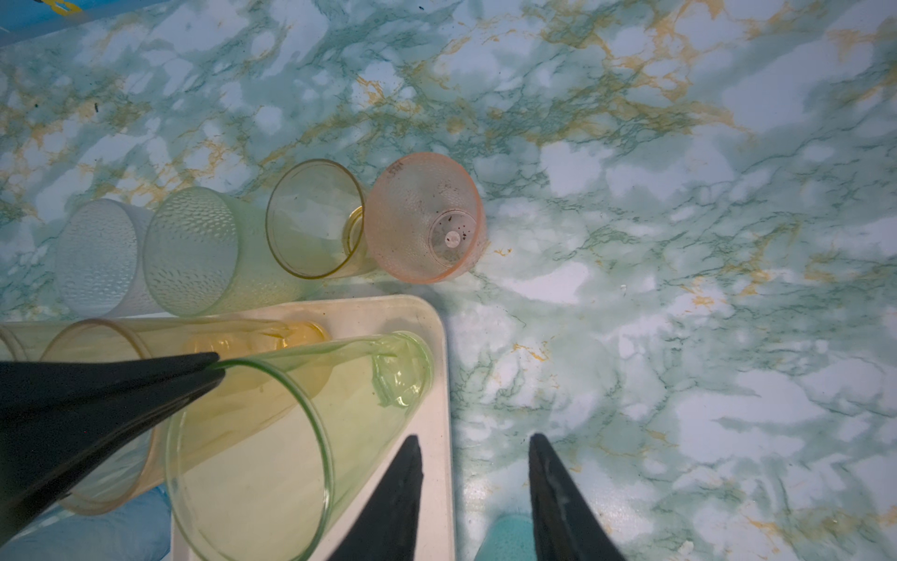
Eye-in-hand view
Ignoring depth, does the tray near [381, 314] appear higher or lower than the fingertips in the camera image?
higher
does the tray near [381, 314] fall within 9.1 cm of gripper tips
no
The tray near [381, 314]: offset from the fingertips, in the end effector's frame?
left by 7.4 cm; down by 6.2 cm; forward by 16.5 cm
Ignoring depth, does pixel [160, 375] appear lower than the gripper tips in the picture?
no
